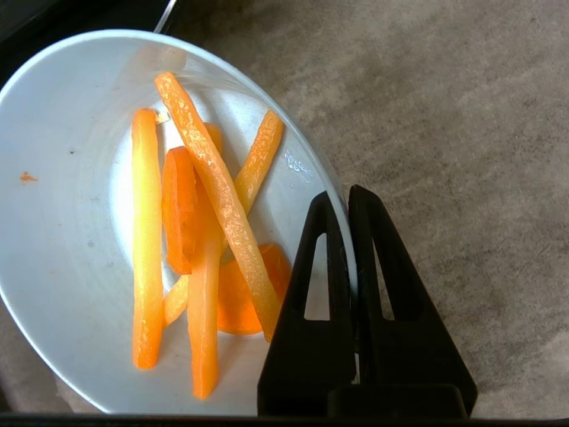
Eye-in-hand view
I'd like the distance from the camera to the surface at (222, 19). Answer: roughly 76.5 cm
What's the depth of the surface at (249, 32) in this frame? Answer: roughly 75.2 cm
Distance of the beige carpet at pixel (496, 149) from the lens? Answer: roughly 64.4 cm
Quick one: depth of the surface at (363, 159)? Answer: roughly 70.9 cm
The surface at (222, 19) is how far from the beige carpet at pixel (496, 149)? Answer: roughly 57.8 cm
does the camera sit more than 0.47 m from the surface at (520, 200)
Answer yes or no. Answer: yes
